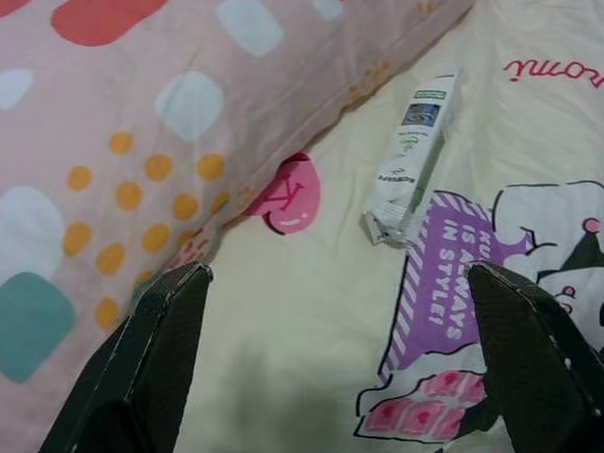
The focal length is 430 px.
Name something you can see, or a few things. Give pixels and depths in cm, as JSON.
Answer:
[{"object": "box", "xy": [410, 152], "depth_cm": 31.1}]

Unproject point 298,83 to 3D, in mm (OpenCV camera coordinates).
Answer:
(-2, -96, 298)

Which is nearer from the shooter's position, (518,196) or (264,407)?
(264,407)

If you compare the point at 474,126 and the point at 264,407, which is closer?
the point at 264,407

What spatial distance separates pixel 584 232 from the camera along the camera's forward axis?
311mm

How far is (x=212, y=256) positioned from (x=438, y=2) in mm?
295

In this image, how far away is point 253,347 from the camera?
281 mm

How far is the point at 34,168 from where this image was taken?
0.229 metres

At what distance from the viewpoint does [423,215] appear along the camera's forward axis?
1.029 feet

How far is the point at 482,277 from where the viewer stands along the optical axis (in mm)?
106

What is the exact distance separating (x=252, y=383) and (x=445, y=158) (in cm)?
21.7

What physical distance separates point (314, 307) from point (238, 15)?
19.4 centimetres

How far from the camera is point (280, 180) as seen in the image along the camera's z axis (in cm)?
33.3

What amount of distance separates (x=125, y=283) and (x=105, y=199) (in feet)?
0.151

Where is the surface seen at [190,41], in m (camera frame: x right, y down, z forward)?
(-0.067, -0.111, 0.266)

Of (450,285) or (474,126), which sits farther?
(474,126)

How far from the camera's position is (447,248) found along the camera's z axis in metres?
0.303

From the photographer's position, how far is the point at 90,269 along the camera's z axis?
0.229 m
